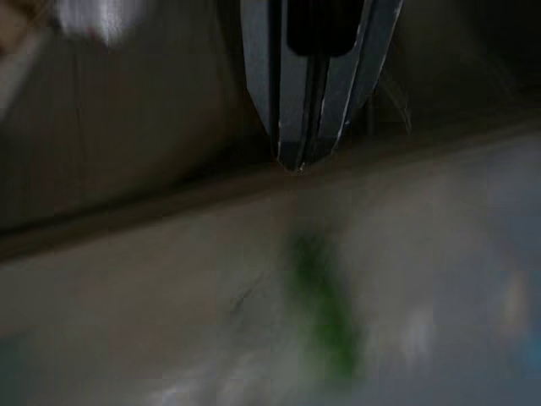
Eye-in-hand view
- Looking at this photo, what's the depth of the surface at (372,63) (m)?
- The z-distance from the camera to the surface at (372,63) is 0.068 metres.
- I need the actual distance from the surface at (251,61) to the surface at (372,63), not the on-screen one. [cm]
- A straight line from the surface at (251,61) to the surface at (372,63) would be 2.6 centimetres long.
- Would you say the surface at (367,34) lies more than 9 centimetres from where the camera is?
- No.
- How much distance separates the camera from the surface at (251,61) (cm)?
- The z-distance from the camera to the surface at (251,61) is 7.5 centimetres.
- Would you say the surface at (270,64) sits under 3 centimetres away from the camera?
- No.
